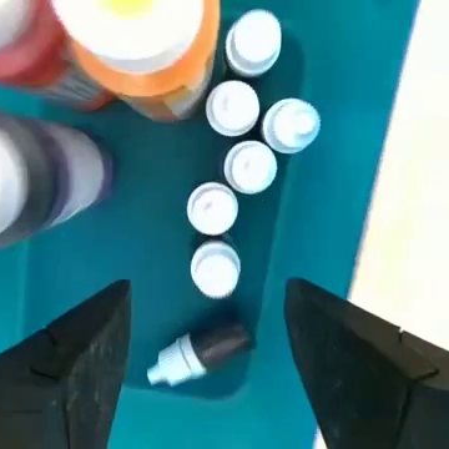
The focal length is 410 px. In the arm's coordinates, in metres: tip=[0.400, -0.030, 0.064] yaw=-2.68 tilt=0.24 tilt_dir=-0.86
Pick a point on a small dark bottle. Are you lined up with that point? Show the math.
Small dark bottle: at (198, 353)
Going straight down, the gripper lands at: (210, 269)
Gap right in the image ≈ -0.004 m
Gap up in the image ≈ -0.040 m
Image right, in the arm's axes = (cos(yaw), sin(yaw)) = (cos(-2.68), sin(-2.68)) = (-0.895, -0.445)
Image up, in the arm's axes = (-sin(yaw), cos(yaw)) = (0.445, -0.895)
Move = gap right * image right + gap up * image up = -0.004 * (-0.895, -0.445) + (-0.040) * (0.445, -0.895) = (-0.014, 0.038) m
New position = tip + move = (0.400, -0.030) + (-0.014, 0.038) = (0.386, 0.008) m
Length of the move = sqrt((-0.014)^2 + 0.038^2) = 0.040 m
Lined up (within 0.02 m)? 0.040 >= 0.02, so no
